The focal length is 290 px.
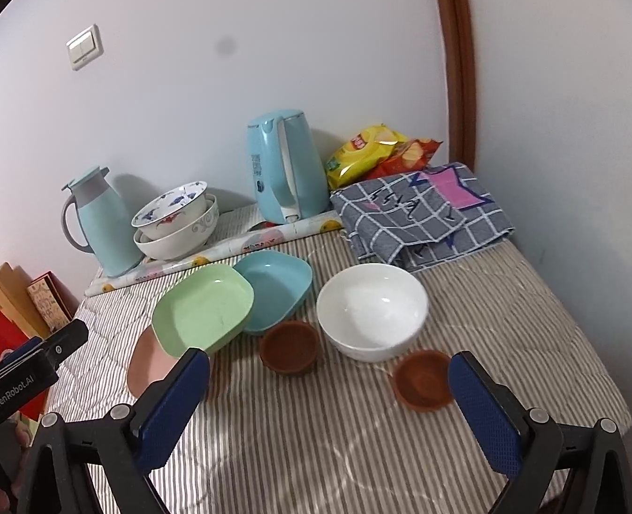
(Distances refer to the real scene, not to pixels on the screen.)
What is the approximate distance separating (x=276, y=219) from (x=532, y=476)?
53.7cm

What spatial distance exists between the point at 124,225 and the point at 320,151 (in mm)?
471

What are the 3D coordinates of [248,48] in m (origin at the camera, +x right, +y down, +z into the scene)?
(-0.141, -0.425, 0.465)

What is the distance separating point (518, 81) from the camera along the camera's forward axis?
37.1 cm

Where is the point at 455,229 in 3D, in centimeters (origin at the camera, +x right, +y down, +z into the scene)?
(22.5, -4.5, 42.6)

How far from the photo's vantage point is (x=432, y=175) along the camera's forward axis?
0.470m

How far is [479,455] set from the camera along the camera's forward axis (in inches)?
7.88

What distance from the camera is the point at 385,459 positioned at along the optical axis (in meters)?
0.223

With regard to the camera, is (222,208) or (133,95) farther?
(222,208)

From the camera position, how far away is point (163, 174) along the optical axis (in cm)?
58.7

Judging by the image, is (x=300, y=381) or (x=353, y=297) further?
(x=353, y=297)

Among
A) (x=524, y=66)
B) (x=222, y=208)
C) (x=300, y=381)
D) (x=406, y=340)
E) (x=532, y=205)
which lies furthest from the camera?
(x=222, y=208)

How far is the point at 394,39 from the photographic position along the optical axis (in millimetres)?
484

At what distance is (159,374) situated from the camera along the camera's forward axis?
0.341 m

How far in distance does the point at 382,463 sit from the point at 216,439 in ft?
0.600

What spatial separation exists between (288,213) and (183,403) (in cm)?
45.4

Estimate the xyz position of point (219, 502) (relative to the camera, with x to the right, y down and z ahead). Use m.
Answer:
(-0.104, 0.251, 0.206)

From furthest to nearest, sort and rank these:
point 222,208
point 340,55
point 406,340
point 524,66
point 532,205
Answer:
point 222,208
point 340,55
point 532,205
point 524,66
point 406,340

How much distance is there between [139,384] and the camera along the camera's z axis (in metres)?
0.320

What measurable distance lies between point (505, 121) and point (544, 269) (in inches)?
12.59

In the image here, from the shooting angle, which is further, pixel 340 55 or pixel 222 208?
pixel 222 208

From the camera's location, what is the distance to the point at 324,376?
0.308 metres

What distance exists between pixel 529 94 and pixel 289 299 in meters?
0.559
